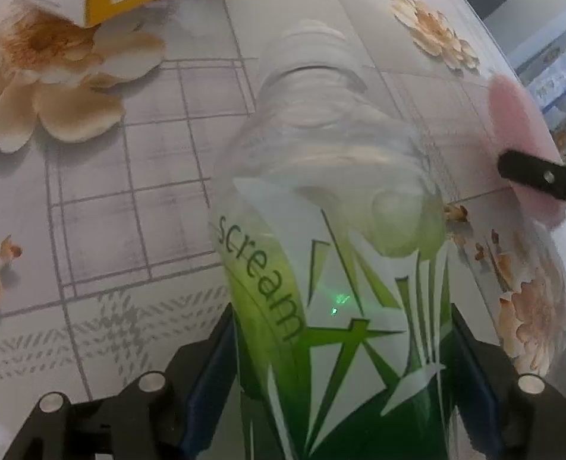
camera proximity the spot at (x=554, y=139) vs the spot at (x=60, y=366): the spot at (x=60, y=366)
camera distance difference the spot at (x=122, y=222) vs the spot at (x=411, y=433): 5.5 cm
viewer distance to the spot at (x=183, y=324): 12.1 cm
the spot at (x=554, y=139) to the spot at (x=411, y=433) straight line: 171.9 cm
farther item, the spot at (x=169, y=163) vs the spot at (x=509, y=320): the spot at (x=509, y=320)
